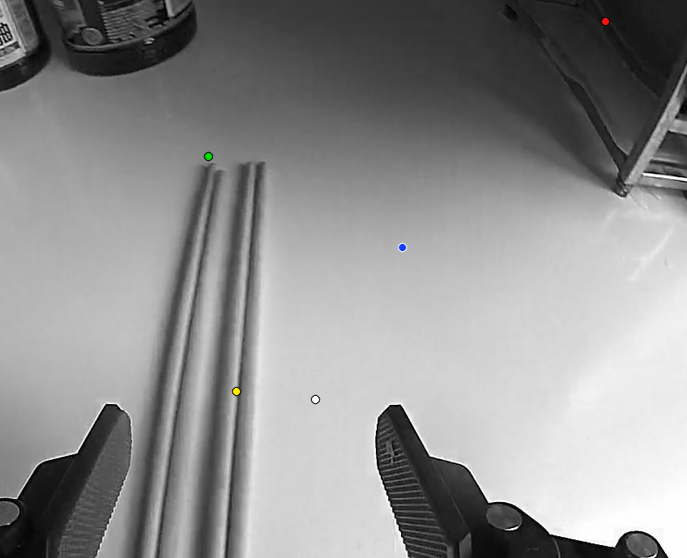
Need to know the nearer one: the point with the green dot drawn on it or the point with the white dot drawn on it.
point with the white dot drawn on it
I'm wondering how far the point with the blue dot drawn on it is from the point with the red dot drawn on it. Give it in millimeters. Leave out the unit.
222
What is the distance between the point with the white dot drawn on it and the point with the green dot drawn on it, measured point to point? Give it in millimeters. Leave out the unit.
149
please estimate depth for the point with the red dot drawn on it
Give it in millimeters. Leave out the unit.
269
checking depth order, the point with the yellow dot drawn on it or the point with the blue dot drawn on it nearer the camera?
point with the yellow dot drawn on it
